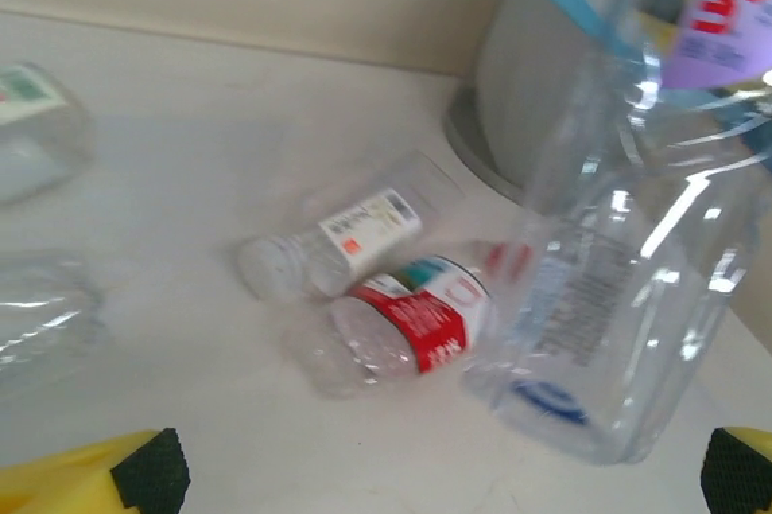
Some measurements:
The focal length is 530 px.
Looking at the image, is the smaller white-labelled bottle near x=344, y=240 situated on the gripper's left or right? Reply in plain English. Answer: In this image, the smaller white-labelled bottle near x=344, y=240 sits on the gripper's left.
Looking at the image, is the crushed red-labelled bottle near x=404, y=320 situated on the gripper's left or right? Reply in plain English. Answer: In this image, the crushed red-labelled bottle near x=404, y=320 sits on the gripper's left.
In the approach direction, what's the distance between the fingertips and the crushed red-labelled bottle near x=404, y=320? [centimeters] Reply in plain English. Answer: The approach-axis offset between the TCP and the crushed red-labelled bottle near x=404, y=320 is 21.0 centimeters.
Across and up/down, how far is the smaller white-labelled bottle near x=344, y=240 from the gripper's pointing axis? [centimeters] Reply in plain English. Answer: In the end effector's frame, pointing the fingers straight at the smaller white-labelled bottle near x=344, y=240 calls for a shift of 6.2 centimeters to the left and 7.1 centimeters down.
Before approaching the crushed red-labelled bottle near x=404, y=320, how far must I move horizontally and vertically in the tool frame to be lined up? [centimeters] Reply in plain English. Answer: The alignment correction needed for the crushed red-labelled bottle near x=404, y=320 in the gripper's frame is 2.0 centimeters to the left and 10.4 centimeters down.
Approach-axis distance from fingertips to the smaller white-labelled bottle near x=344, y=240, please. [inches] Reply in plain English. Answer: The gripper's remaining advance to be level with the smaller white-labelled bottle near x=344, y=240 is 10.1 inches.
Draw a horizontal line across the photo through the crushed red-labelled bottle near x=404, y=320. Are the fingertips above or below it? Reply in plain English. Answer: The fingertips appear below the crushed red-labelled bottle near x=404, y=320 in the photo.
